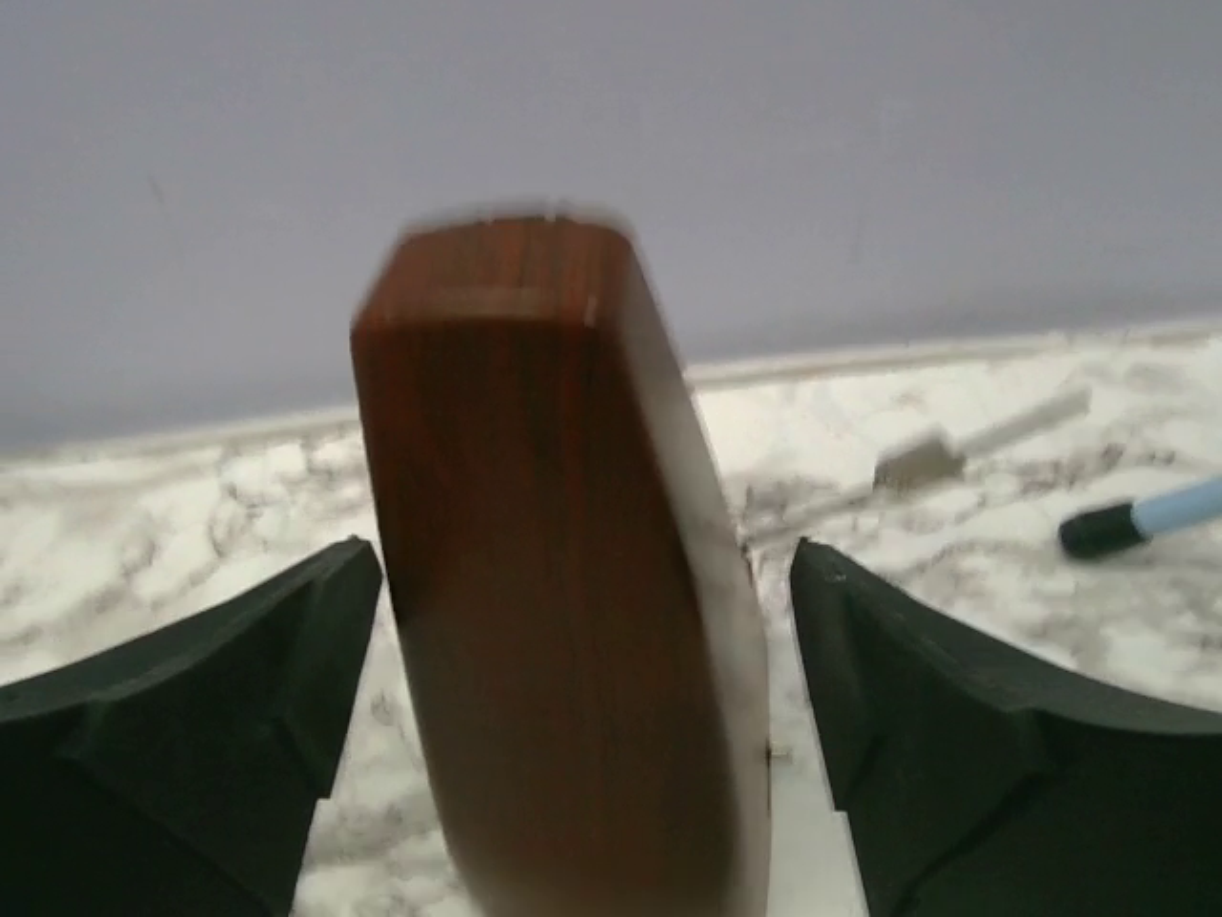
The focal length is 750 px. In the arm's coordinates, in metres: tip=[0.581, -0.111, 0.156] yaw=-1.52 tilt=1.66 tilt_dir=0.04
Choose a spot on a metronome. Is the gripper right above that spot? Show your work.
Metronome: at (545, 574)
Going straight down, the gripper lands at: (583, 562)
Error right in the image ≈ -0.003 m
Error up in the image ≈ -0.021 m
Image right, in the arm's axes = (cos(yaw), sin(yaw)) = (cos(-1.52), sin(-1.52)) = (0.051, -0.999)
Image up, in the arm's axes = (-sin(yaw), cos(yaw)) = (0.999, 0.051)
Move = error right × image right + error up × image up = -0.003 × (0.051, -0.999) + (-0.021) × (0.999, 0.051) = (-0.021, 0.002) m
Target = tip + move = (0.581, -0.111) + (-0.021, 0.002) = (0.560, -0.109) m
Distance to move = √((-0.021)² + 0.002²) = 0.021 m
Lined up (within 0.02 m)? 0.021 ≥ 0.02, so no
